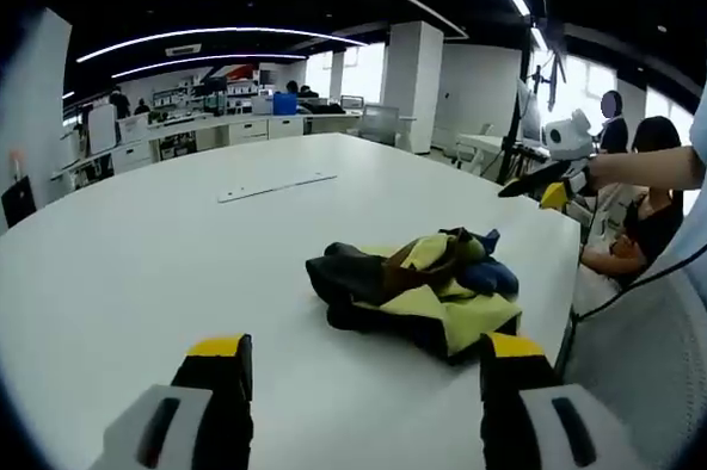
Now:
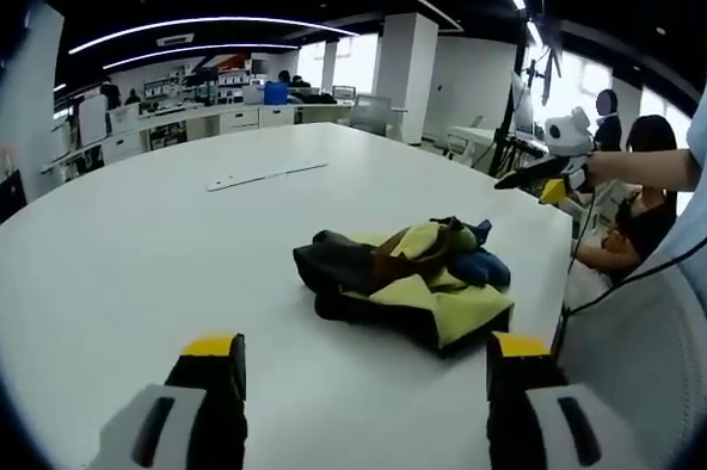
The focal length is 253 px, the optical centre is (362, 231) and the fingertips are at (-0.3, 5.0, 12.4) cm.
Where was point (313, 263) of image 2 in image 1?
[326, 274]
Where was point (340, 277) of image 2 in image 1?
[352, 288]
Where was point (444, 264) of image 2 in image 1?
[453, 274]
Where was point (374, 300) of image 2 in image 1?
[385, 309]
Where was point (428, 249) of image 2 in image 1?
[437, 260]
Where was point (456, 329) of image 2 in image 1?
[465, 338]
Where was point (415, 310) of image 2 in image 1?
[424, 320]
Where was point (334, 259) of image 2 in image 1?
[346, 270]
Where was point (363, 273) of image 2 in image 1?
[373, 284]
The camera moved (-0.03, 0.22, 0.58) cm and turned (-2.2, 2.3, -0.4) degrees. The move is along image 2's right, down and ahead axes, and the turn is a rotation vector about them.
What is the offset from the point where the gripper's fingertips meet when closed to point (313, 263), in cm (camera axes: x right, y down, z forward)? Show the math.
In image 1: (326, 274)
Lens distortion: small
Without the rotation = (326, 274) rotated by (2.2, -2.3, 0.4) degrees = (316, 264)
Parallax in x = 316 - 313 = 3 px, too small to triangulate
Estimated depth ~ 21.4 cm
Right of the camera ~ -4.3 cm
Down from the camera ~ 2.7 cm
From the fingertips = (right, down, depth) - fingertips = (-4.3, 2.7, 21.4) - (-0.3, 5.0, 12.4) = (-4.0, -2.3, 9.0) cm
If I closed now, would that point be between the fingertips? no
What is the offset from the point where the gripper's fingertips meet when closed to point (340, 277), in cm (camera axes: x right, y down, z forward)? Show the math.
In image 1: (352, 288)
Lens distortion: small
Without the rotation = (352, 288) rotated by (2.2, -2.3, 0.4) degrees = (342, 278)
Parallax in x = 342 - 340 = 2 px, too small to triangulate
Estimated depth ~ 20.6 cm
Right of the camera = (x - centre x) * depth / focal length = (340 - 362) * 20.6 / 253 = -1.8 cm
Down from the camera = (y - centre y) * depth / focal length = (277 - 231) * 20.6 / 253 = 3.7 cm
From the fingertips = (right, down, depth) - fingertips = (-1.8, 3.7, 20.6) - (-0.3, 5.0, 12.4) = (-1.5, -1.3, 8.2) cm
If I closed now, would that point be between the fingertips? no
